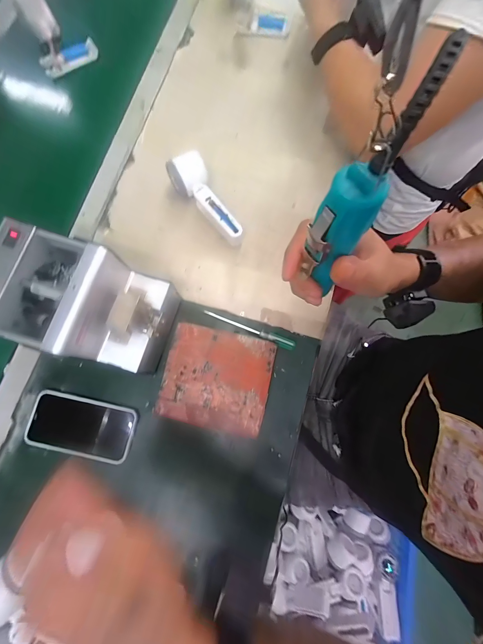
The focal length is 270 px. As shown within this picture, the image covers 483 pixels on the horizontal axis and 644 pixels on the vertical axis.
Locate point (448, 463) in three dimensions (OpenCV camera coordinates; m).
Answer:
(0.204, 0.139, 0.265)

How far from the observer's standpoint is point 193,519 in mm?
357

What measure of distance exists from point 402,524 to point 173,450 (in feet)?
1.226

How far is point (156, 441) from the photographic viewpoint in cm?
46.1

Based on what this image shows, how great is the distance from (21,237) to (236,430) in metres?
0.336

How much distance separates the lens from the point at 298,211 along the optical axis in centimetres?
45.8

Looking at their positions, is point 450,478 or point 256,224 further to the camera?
point 256,224

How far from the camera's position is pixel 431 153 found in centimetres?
47.5

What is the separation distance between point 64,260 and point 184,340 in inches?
7.19

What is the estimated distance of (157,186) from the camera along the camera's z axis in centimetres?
45.6

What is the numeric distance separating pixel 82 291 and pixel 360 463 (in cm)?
50.7

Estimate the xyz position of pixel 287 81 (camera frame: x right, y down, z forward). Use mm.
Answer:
(85, -450, 502)

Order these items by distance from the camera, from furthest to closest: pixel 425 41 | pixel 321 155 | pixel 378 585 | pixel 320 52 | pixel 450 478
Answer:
pixel 378 585 > pixel 321 155 > pixel 320 52 > pixel 425 41 > pixel 450 478

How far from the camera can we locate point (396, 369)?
482 millimetres

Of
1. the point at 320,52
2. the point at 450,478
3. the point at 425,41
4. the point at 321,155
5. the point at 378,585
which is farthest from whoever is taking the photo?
the point at 378,585

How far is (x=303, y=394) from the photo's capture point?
399 mm

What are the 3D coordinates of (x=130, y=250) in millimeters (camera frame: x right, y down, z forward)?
(-182, -117, 440)

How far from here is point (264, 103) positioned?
502 millimetres

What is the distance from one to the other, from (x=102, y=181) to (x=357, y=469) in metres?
0.675

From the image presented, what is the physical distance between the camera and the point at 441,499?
271mm

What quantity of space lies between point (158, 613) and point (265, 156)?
59.4 cm

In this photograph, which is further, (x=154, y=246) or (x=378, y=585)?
(x=378, y=585)

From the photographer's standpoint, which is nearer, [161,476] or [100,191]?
[161,476]
